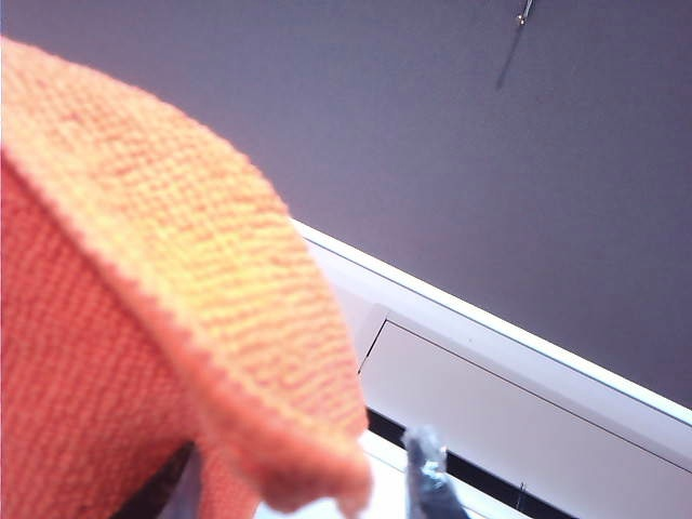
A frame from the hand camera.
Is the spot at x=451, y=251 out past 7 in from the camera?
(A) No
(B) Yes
(B) Yes
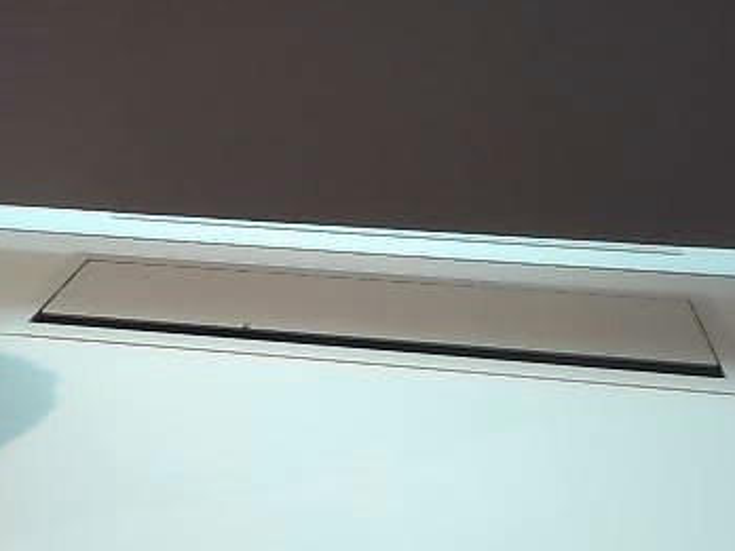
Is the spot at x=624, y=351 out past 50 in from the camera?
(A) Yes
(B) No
(B) No
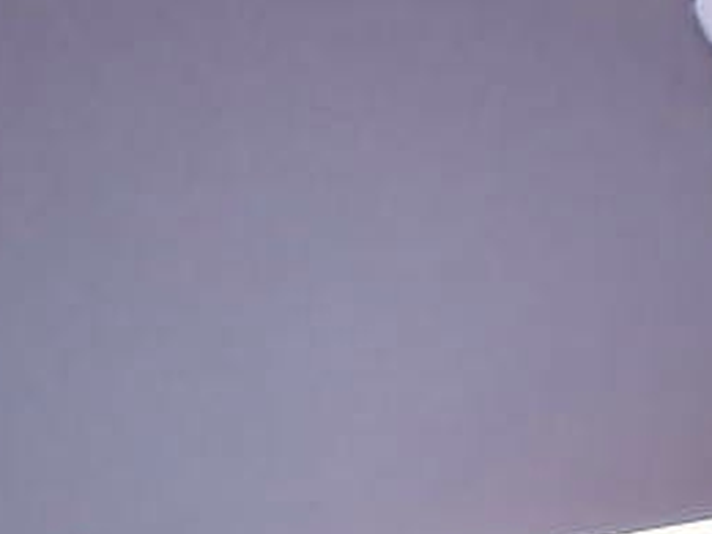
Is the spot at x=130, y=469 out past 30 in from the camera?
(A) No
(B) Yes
(A) No
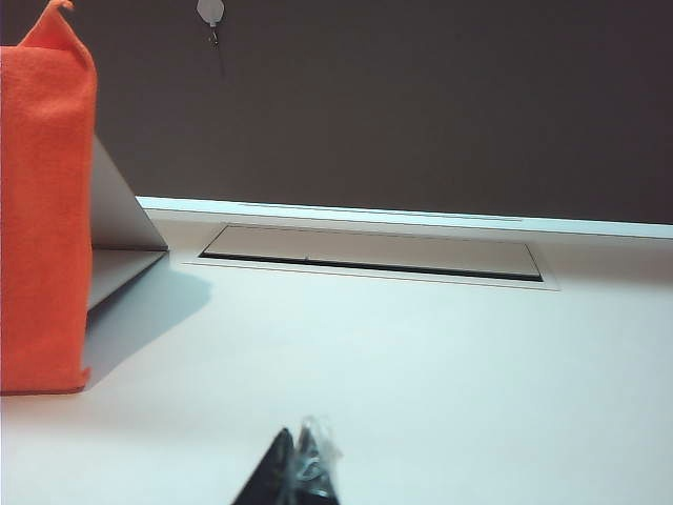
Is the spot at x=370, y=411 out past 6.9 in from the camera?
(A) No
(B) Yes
(B) Yes
